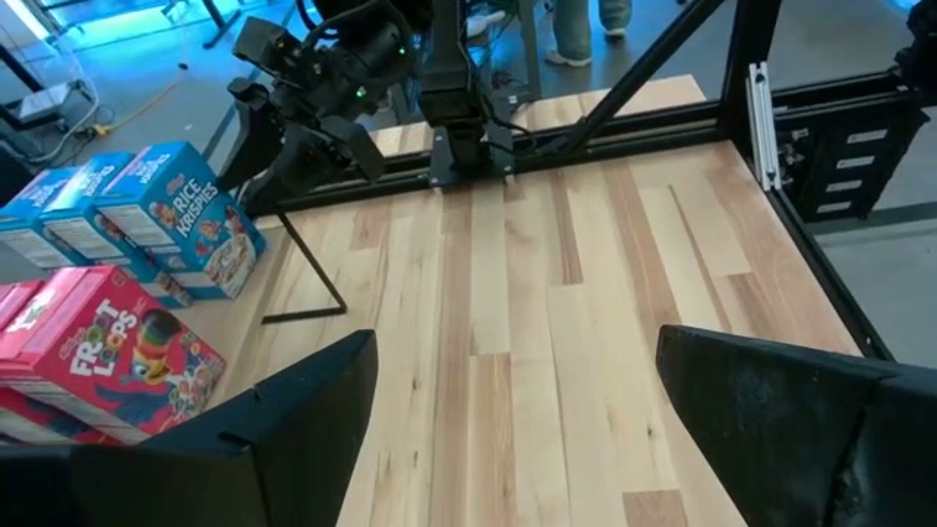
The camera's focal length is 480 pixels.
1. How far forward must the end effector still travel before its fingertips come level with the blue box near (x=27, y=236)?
0.246 metres along the approach axis.
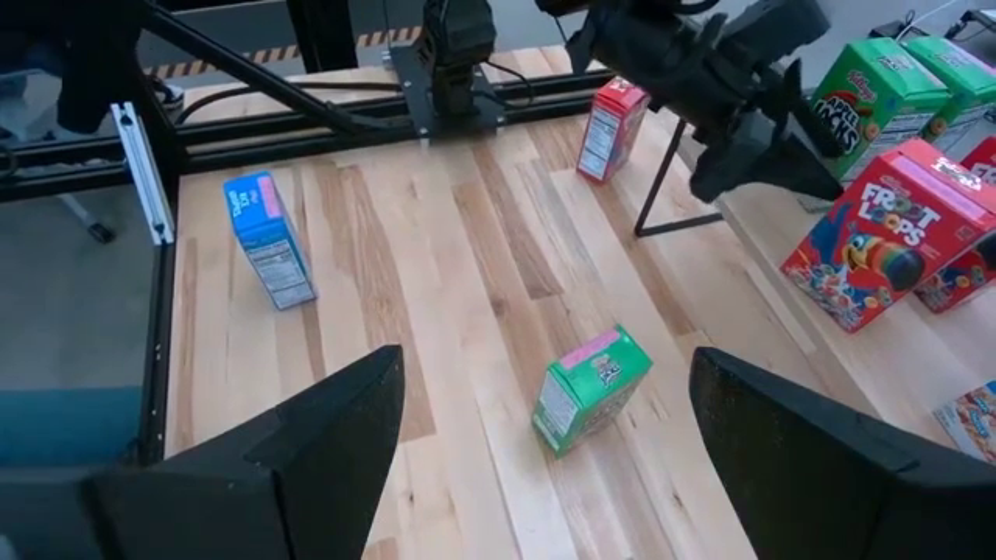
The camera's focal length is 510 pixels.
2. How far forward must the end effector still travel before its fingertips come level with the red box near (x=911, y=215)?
0.213 metres along the approach axis.
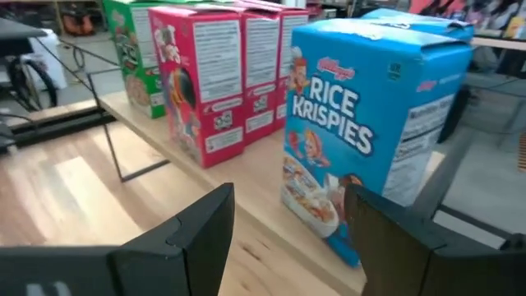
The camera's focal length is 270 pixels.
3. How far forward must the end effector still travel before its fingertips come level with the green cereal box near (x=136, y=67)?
0.210 metres along the approach axis.
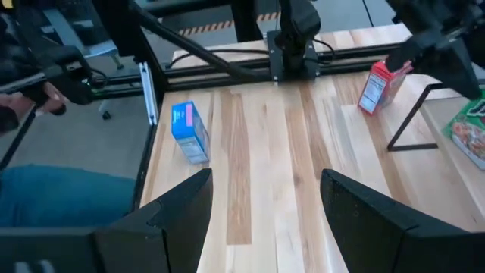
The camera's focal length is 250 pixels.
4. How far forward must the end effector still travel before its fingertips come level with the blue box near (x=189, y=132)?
0.335 metres along the approach axis.
